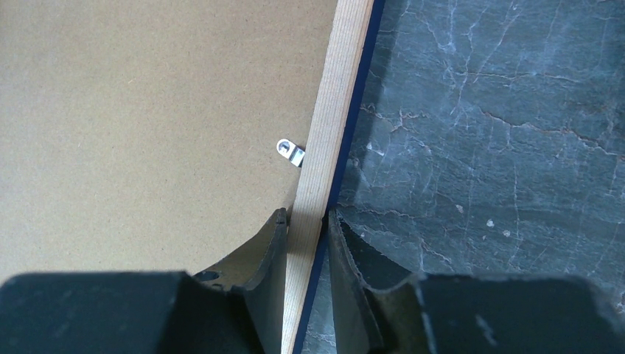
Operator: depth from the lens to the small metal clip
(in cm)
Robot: 15.0
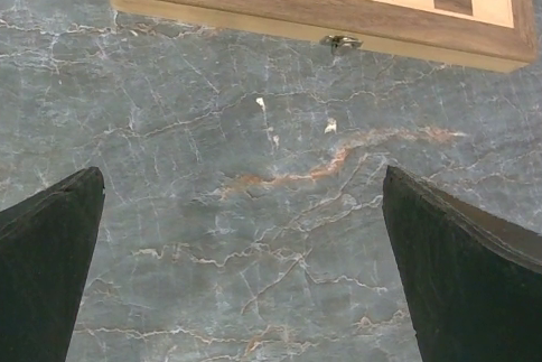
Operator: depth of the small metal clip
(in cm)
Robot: 30.6
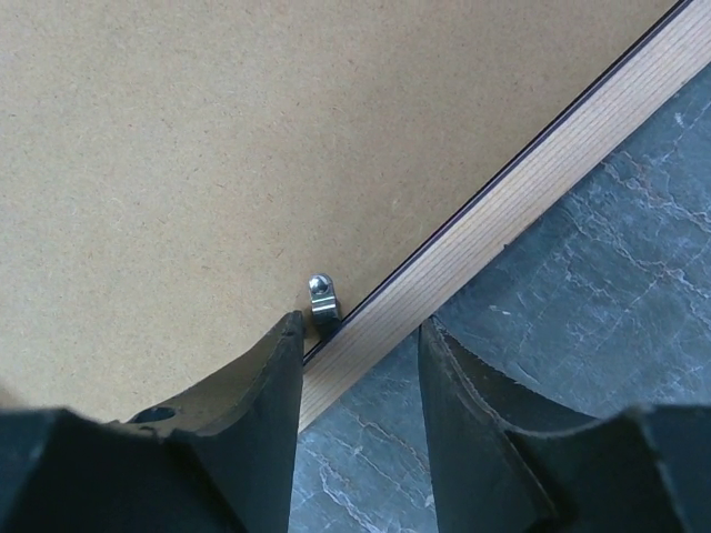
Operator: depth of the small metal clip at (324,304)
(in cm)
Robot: 15.3
